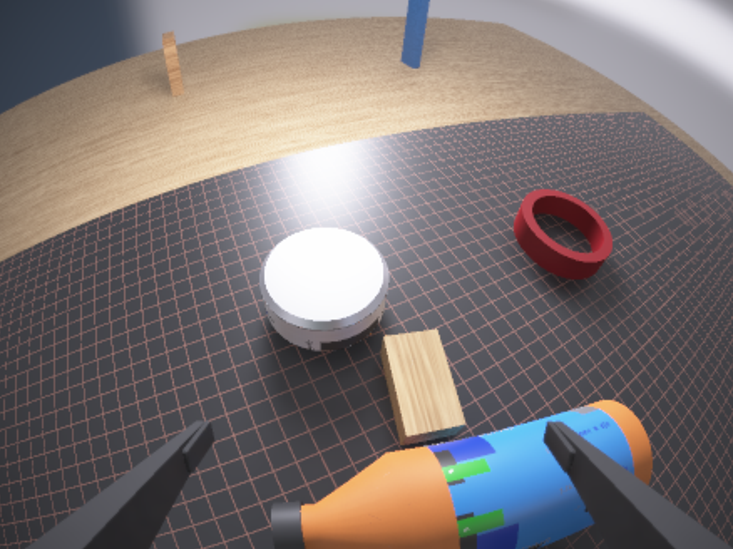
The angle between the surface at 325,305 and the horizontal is 0°.
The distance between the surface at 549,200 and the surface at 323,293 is 248 mm.
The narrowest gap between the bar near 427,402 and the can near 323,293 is 13 mm.
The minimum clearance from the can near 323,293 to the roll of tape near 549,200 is 136 mm.
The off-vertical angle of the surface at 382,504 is 57°.
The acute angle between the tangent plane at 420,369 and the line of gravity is 90°.
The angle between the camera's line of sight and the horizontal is 51°.
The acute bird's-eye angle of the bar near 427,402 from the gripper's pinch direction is 79°.
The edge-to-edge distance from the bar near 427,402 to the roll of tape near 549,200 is 132 mm.
